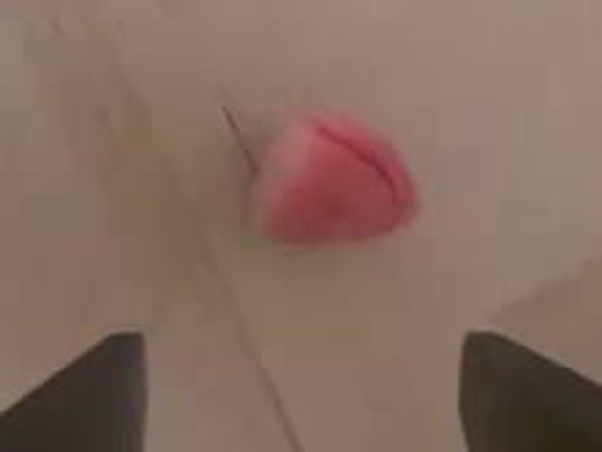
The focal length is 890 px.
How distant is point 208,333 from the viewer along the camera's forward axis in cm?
17.5

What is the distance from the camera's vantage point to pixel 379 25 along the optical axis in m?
0.175

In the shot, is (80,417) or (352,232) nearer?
(80,417)

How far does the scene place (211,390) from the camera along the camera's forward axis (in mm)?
177

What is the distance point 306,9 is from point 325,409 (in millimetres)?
80

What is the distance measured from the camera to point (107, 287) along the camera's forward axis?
6.65 inches

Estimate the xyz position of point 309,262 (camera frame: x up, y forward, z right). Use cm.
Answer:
(-0.7, 17.8, 0.1)

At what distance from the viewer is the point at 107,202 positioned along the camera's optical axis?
0.167 metres

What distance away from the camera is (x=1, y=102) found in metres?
0.160

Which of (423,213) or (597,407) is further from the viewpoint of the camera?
(423,213)

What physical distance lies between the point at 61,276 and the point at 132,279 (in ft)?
0.044

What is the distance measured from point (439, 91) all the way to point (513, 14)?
21 mm

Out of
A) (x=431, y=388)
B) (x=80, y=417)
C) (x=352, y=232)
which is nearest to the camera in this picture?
(x=80, y=417)

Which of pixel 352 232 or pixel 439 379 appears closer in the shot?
pixel 352 232

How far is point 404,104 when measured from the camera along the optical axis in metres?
0.178

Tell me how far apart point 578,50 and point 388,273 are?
0.197 feet

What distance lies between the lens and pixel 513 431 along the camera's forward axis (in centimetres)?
9.3

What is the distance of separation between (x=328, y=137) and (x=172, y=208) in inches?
1.39

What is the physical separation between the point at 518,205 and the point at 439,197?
0.057 feet

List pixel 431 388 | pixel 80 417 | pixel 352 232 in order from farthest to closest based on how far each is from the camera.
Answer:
pixel 431 388 > pixel 352 232 > pixel 80 417

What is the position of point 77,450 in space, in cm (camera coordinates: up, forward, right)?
(-1.9, 7.3, -1.9)

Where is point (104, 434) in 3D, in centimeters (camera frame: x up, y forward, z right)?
(-1.9, 8.0, -1.8)

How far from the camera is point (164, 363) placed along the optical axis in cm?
17.4
